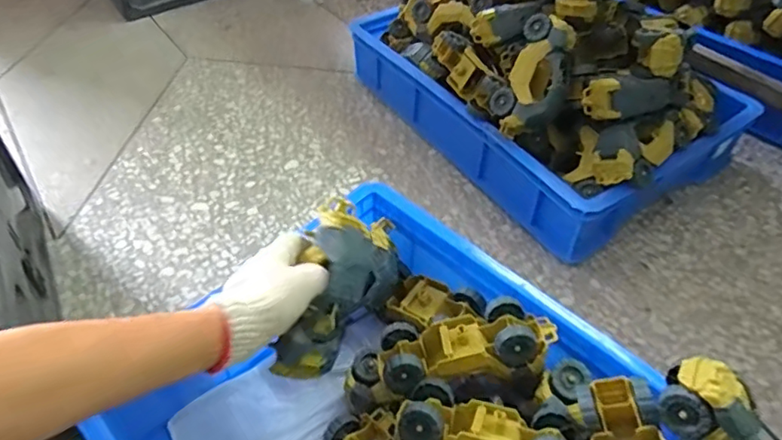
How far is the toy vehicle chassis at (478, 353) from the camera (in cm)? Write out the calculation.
Edges: (380, 353), (549, 346)
Actual size: about 16.6 cm
Size in pixels = sqrt((549 - 380)^2 + (353 - 346)^2) = 169 px
Focal length: about 570 px
Distance from the camera = focal length * actual size / size in pixels = 570 * 16.6 / 169 = 56.0 cm
